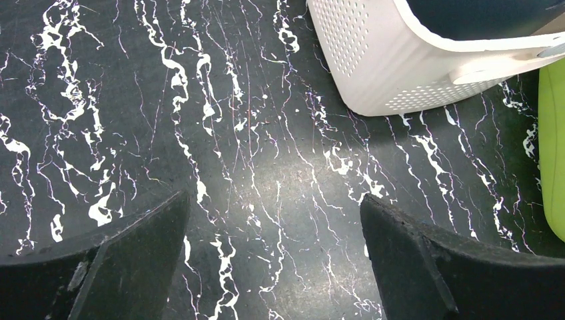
Q: lateral offset of the ribbed container at [405, 70] from the end effector's fingertips. Use millimetres. No need to be exact.
Answer:
About 120 mm to the right.
I want to know how far the ribbed container at [405, 70] is from the camera. Use millimetres. No need to be exact.
Answer:
Roughly 266 mm.
